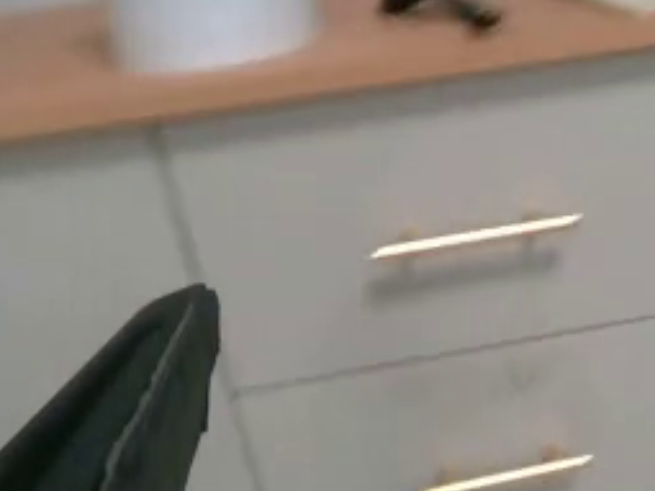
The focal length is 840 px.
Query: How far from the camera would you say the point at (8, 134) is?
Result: 58.3 centimeters
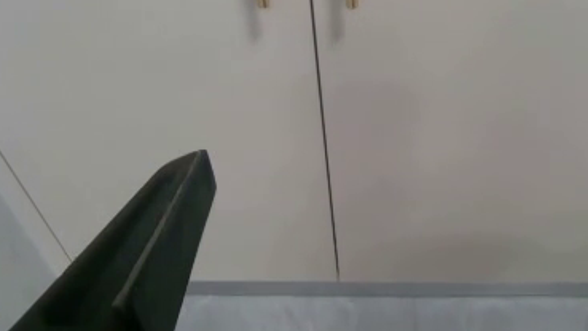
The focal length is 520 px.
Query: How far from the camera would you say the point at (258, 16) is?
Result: 53.0 centimeters
